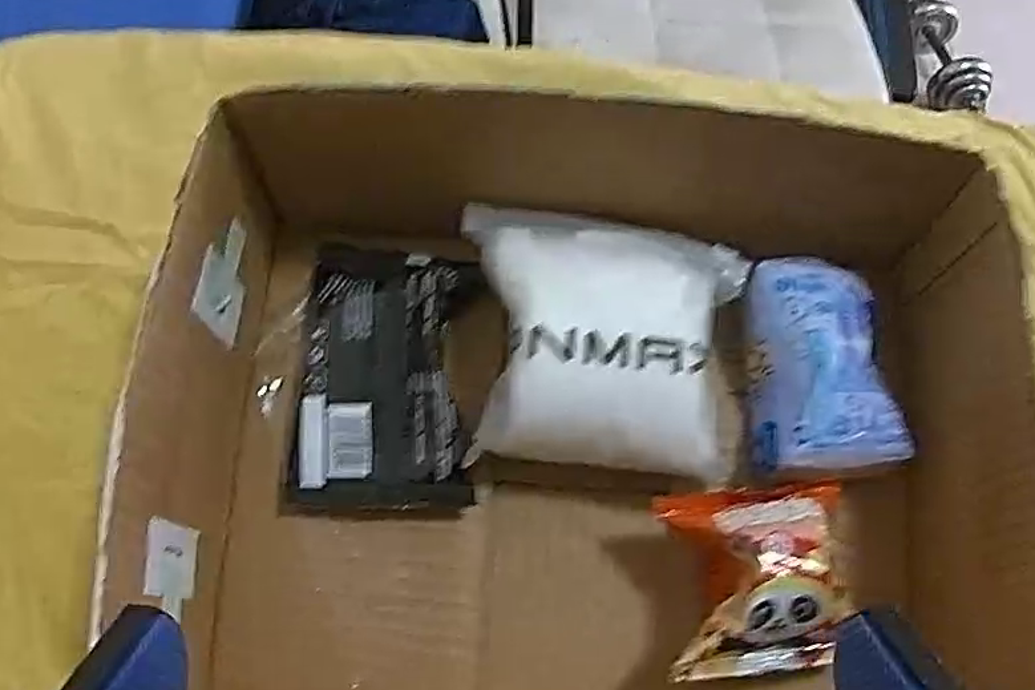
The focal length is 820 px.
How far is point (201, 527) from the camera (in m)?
0.320
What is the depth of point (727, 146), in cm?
31.9
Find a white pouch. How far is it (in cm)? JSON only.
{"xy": [606, 379], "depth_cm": 31.7}
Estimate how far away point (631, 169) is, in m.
0.336
